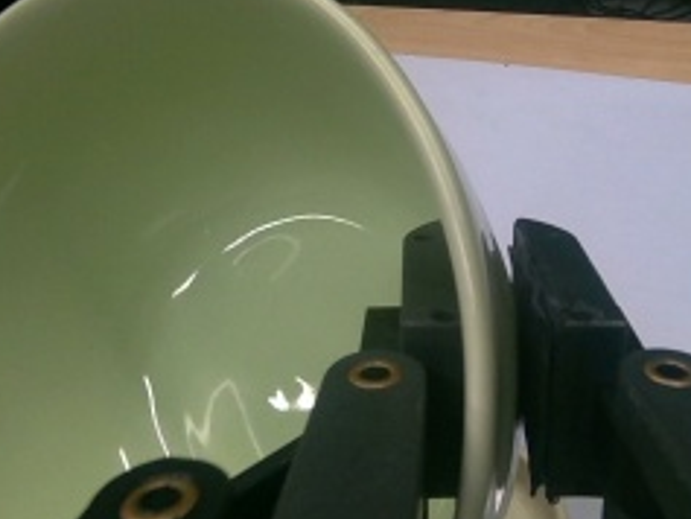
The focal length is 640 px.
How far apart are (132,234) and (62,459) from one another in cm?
6.1

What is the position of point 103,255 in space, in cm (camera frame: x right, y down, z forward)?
(-6.6, -0.1, 18.5)

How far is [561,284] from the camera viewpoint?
0.080 m

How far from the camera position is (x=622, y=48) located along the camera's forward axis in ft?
1.270

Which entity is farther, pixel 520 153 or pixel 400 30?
pixel 400 30

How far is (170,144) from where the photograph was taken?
174 millimetres

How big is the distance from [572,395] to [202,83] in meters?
0.120

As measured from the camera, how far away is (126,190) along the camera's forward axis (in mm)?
180

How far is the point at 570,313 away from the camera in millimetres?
73

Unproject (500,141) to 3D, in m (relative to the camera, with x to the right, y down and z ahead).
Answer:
(0.083, -0.063, 0.330)

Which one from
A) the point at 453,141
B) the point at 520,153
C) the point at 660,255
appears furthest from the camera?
the point at 453,141

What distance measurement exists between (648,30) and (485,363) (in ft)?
1.319

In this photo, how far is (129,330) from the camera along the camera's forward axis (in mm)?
187

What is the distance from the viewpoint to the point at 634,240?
0.834 feet

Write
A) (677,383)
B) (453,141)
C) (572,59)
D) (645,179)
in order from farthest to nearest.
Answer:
(572,59)
(453,141)
(645,179)
(677,383)

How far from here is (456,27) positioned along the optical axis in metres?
0.475

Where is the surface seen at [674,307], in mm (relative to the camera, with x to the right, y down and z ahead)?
(125, 19, 226)

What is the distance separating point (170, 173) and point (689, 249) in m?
0.197

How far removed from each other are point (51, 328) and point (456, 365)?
0.465ft

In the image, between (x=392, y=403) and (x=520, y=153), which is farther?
(x=520, y=153)

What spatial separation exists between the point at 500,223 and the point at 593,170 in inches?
2.12

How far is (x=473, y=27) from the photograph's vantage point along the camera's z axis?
1.532ft

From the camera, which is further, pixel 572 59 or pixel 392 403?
pixel 572 59
